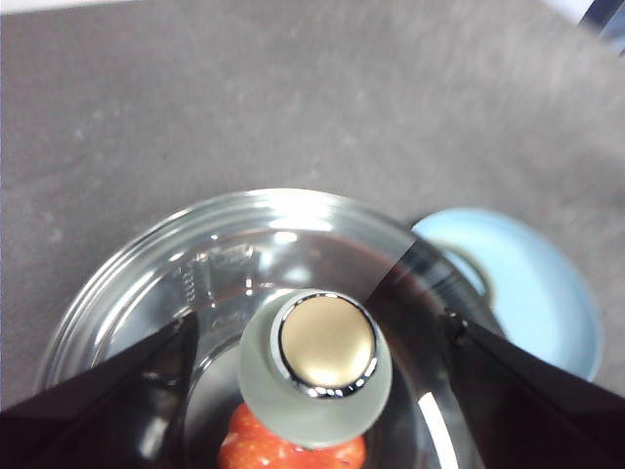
which is deeper pixel (458, 322) or pixel (472, 223) Answer: Pixel (472, 223)
which is deeper pixel (321, 57) or pixel (88, 51) Answer: Pixel (321, 57)
which is deeper pixel (208, 74) or pixel (115, 328) Answer: Pixel (208, 74)
